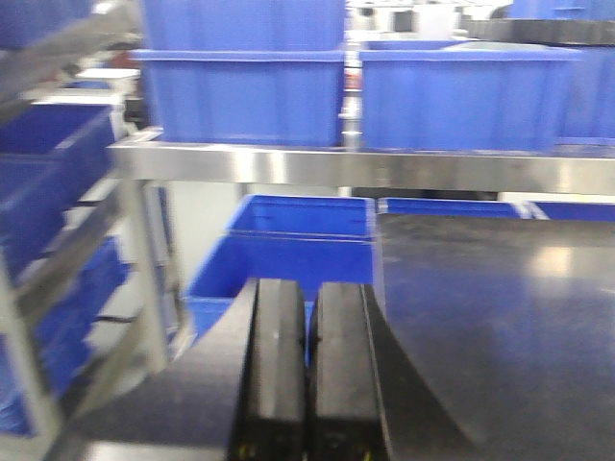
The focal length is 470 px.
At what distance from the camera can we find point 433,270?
575 millimetres

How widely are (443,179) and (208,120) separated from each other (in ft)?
1.350

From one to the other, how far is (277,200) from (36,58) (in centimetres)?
68.7

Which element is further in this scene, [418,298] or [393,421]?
[418,298]

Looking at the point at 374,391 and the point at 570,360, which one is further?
the point at 570,360

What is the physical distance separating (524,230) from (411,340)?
0.991 feet

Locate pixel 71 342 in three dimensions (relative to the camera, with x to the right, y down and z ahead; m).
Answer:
(-0.575, 0.334, 1.210)

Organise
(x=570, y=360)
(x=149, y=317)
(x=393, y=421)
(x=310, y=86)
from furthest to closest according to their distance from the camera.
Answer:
(x=149, y=317) → (x=310, y=86) → (x=570, y=360) → (x=393, y=421)

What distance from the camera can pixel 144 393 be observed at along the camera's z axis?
6.8 centimetres

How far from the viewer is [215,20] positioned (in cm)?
77.9

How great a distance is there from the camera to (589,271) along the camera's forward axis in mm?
573

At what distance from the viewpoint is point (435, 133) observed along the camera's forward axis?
2.546 ft

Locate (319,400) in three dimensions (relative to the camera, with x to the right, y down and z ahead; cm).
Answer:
(0.4, 3.1, 7.7)

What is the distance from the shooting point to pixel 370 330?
0.095m

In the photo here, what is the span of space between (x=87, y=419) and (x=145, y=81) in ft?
2.733

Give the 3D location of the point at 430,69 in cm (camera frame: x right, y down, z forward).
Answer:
(20.9, -22.2, 74.2)

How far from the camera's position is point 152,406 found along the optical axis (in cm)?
6.5

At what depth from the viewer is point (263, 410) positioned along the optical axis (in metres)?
0.078

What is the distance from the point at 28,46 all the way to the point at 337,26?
0.548m

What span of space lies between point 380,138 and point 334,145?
77mm

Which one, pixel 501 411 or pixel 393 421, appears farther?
pixel 501 411

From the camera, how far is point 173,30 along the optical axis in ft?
2.624

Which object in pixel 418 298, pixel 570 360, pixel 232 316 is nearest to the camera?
pixel 232 316
